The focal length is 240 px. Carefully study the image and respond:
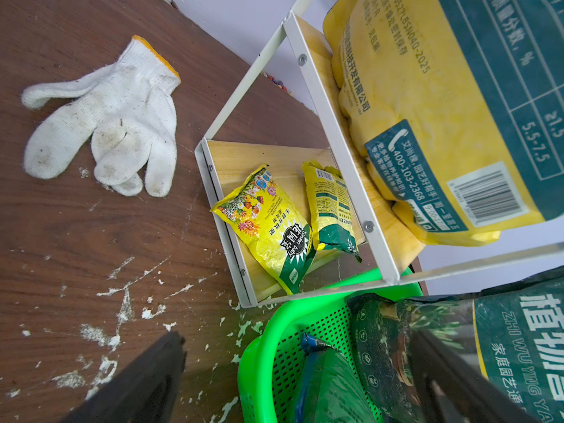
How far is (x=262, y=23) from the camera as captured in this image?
45.1 centimetres

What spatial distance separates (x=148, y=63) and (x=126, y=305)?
0.266 m

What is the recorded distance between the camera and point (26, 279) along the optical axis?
19.3 centimetres

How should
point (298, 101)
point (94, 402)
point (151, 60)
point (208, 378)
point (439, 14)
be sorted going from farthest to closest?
point (298, 101)
point (151, 60)
point (208, 378)
point (439, 14)
point (94, 402)

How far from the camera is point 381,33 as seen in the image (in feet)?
0.446

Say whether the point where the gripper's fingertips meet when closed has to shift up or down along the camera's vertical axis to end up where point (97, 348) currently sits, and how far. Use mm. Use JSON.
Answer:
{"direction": "down", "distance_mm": 56}

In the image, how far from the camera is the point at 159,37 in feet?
1.166

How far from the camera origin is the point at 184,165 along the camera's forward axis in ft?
1.019

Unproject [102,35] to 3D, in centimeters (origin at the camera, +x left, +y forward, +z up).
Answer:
(21.7, 29.7, 20.0)

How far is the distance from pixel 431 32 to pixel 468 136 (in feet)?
0.174

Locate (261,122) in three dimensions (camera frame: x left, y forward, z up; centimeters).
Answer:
(3.7, 44.6, 15.7)

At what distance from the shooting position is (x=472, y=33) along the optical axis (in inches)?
4.15

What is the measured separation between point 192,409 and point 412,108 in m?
0.298

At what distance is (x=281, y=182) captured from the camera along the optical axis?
14.53 inches

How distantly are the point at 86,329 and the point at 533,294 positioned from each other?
0.441m

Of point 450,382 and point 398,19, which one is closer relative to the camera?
point 450,382

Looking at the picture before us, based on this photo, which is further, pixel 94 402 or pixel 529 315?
pixel 529 315

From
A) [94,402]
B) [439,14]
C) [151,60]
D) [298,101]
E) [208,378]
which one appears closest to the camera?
[94,402]

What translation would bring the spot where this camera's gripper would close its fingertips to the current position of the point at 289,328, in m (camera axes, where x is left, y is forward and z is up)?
(-0.006, 0.228, -0.099)

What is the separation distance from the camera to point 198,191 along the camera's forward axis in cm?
31.2

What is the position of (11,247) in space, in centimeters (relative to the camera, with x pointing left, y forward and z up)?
(20.8, 19.3, -2.6)

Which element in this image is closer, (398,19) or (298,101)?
(398,19)

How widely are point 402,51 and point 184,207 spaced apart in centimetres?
25.9

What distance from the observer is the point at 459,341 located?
0.286m

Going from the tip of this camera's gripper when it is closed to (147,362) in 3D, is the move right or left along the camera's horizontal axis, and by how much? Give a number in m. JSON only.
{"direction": "left", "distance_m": 0.047}

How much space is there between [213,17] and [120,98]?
0.917ft

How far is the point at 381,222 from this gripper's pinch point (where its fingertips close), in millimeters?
99
